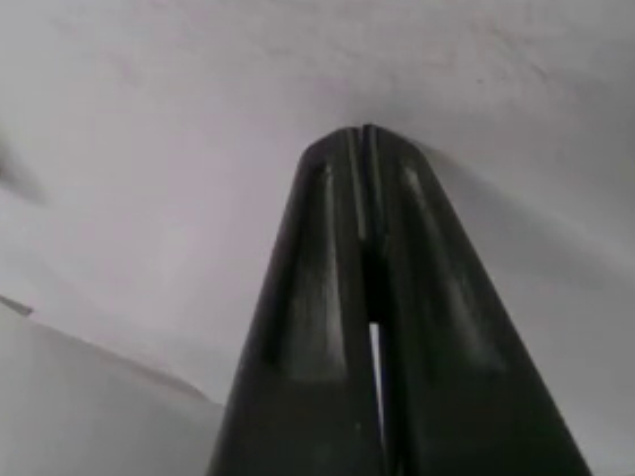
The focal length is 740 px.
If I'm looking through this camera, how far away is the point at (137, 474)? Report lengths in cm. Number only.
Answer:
90.3
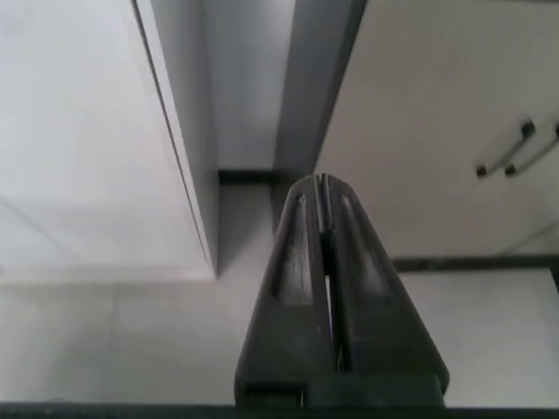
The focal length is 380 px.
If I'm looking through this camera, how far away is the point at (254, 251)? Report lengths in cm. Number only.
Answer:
115.9
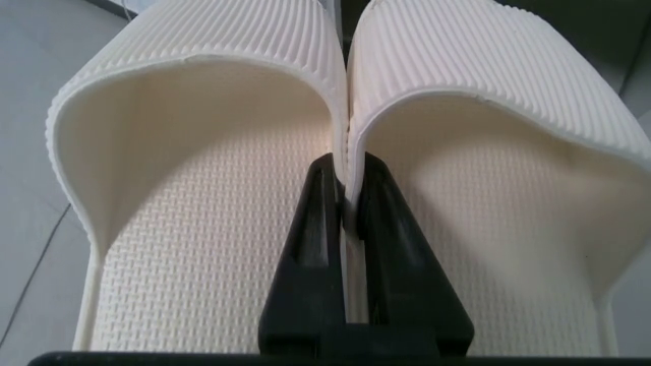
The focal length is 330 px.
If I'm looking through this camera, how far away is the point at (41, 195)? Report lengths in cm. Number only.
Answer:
116.2
